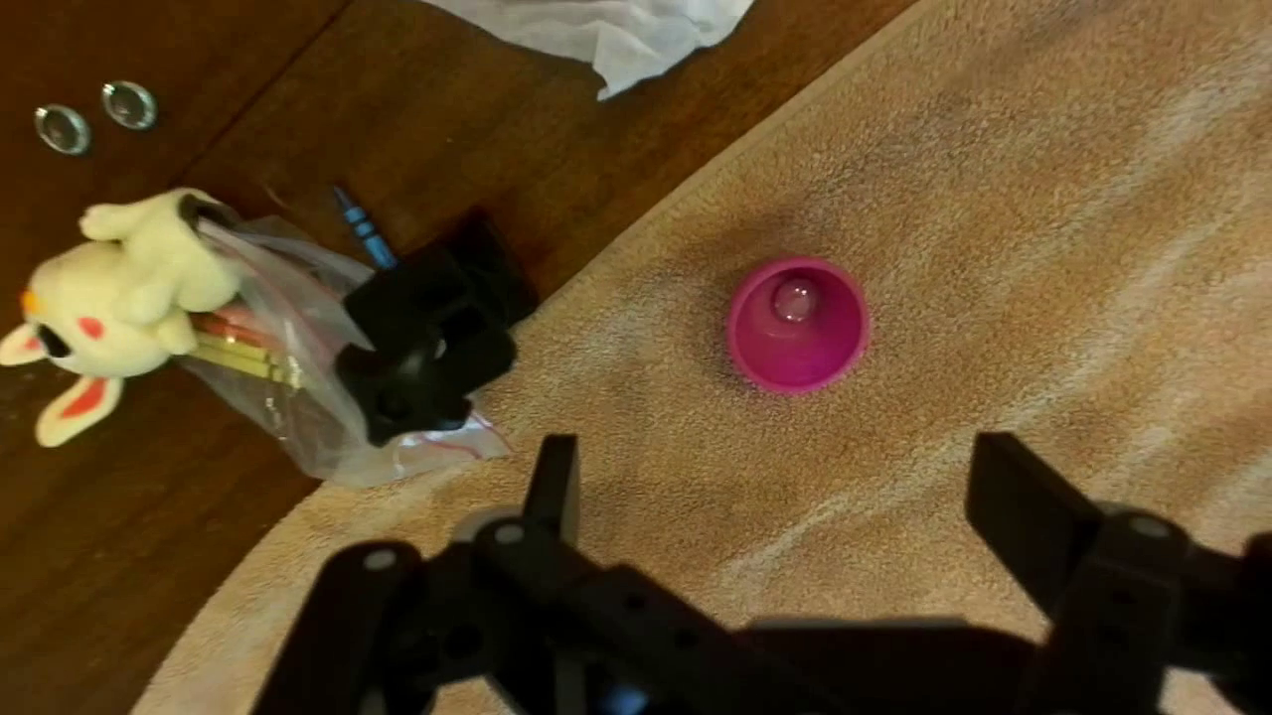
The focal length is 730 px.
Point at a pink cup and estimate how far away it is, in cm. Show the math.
Position in the image: (797, 316)
Edges: (727, 325), (869, 325)
Size in the image = 869 - 727 = 142 px
True size ≈ 6.0 cm
Distance from the camera = focal length × true size / size in the image = 730 × 6.0 / 142 = 30.8 cm
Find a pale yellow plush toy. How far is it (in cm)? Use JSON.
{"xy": [112, 294], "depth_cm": 28.9}
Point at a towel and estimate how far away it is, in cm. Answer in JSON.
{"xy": [1018, 162], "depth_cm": 31.7}
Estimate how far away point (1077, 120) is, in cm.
30.8
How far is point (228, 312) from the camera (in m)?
0.314
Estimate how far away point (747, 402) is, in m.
0.364
